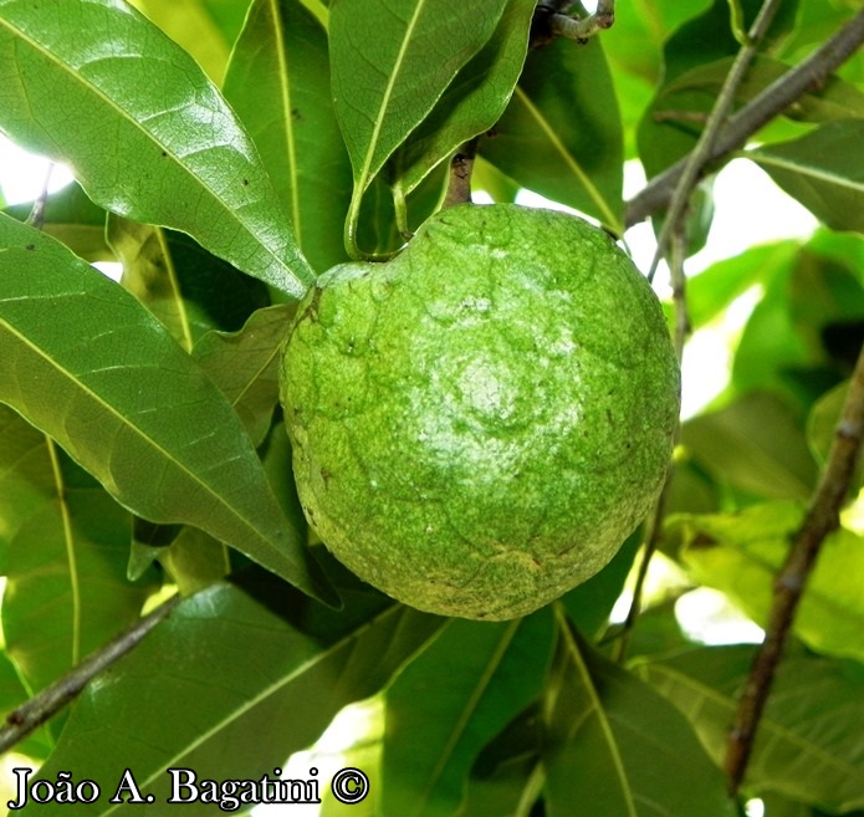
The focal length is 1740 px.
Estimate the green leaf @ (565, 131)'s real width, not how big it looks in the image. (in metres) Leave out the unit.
0.04

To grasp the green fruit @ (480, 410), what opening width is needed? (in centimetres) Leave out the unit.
7

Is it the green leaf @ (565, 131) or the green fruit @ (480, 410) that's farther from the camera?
green leaf

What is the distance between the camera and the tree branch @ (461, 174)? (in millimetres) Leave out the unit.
334

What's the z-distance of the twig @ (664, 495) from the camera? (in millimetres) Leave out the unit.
440

